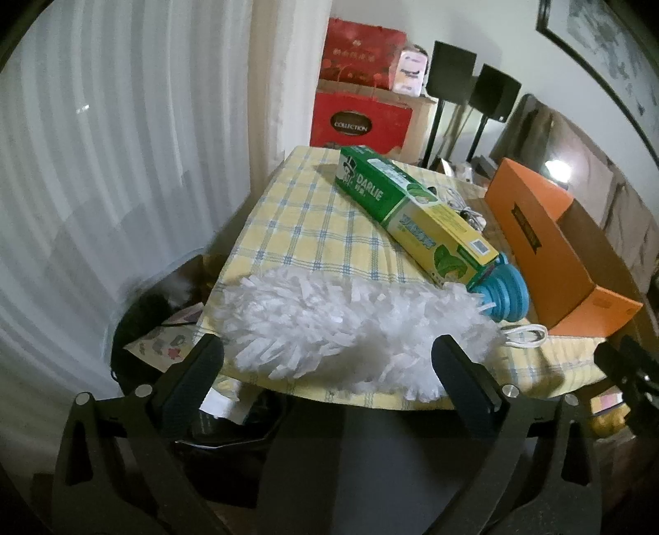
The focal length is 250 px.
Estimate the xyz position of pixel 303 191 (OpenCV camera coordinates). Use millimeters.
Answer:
(-31, -99, 329)

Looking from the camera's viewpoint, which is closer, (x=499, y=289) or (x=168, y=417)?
(x=168, y=417)

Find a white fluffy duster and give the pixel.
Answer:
(329,325)

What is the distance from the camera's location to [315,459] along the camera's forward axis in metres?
0.147

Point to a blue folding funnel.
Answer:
[504, 292]

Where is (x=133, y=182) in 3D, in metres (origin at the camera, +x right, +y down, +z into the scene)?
(-0.283, -0.122, 0.277)

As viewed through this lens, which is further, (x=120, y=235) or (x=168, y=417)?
(x=120, y=235)

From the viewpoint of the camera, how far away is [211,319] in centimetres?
19.2

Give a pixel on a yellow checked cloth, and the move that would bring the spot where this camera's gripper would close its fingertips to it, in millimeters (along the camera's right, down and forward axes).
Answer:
(296,222), offset (-35, -84, 156)

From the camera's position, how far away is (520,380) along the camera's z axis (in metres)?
0.173

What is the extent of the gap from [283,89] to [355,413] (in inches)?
16.86

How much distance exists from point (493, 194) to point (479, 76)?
76.9 cm

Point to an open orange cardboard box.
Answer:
(556, 247)

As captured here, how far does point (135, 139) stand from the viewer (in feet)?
0.784

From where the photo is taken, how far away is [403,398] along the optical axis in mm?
168

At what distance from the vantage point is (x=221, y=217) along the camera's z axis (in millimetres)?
488

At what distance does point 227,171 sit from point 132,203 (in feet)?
0.600

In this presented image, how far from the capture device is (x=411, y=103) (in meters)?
0.632

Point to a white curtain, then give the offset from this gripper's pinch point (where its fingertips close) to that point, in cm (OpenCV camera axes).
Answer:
[123,185], offset (-29.2, -14.9, 13.4)

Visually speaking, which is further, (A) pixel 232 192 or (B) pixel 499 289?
(A) pixel 232 192

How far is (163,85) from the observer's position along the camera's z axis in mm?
222

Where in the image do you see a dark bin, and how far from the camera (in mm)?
(139, 321), 355 mm

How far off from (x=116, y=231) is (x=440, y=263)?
43.4 cm
